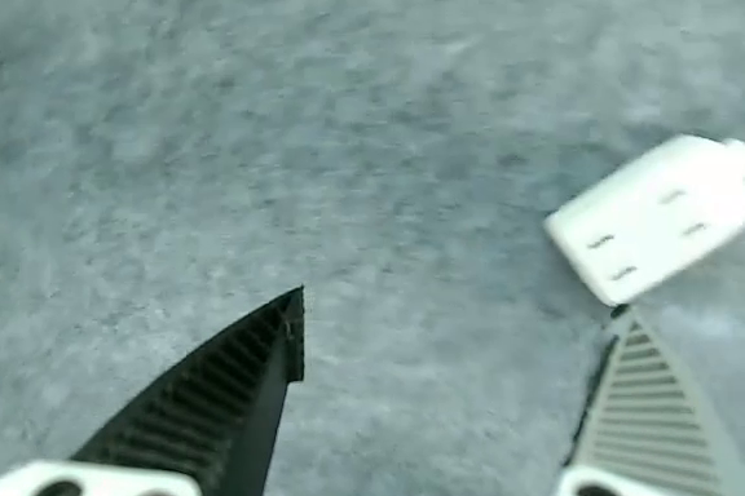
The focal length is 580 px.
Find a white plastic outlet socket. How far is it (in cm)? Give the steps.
Position in the image: (671, 207)
Edges: (630, 163), (694, 262)
Apparent size = sqrt((694 - 630)^2 + (262 - 163)^2) = 118 px
Real size: about 3.3 cm
Distance = focal length * real size / apparent size = 580 * 3.3 / 118 = 16.2 cm
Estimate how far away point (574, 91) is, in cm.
17.4
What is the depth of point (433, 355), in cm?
20.2
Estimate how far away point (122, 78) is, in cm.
18.8
